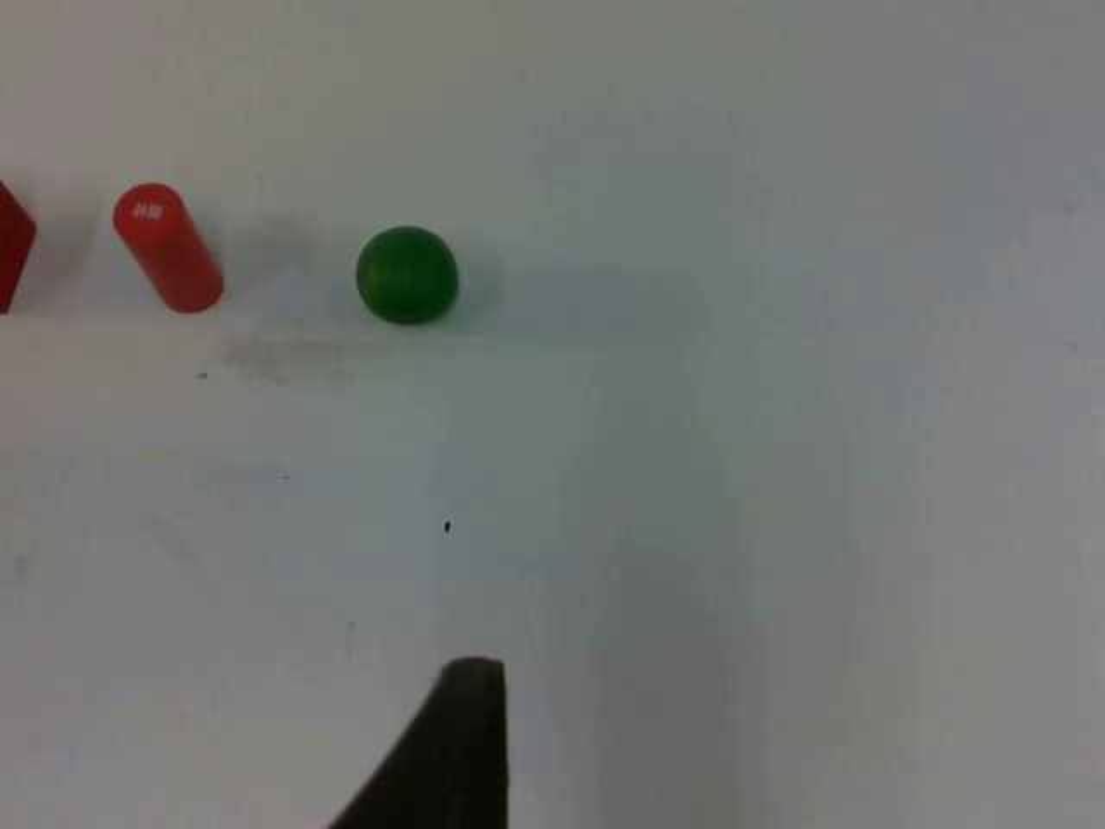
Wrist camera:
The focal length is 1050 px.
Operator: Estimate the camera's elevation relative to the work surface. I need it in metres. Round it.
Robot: It's 0.41 m up.
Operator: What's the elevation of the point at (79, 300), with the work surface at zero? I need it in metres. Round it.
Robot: Its height is 0.00 m.
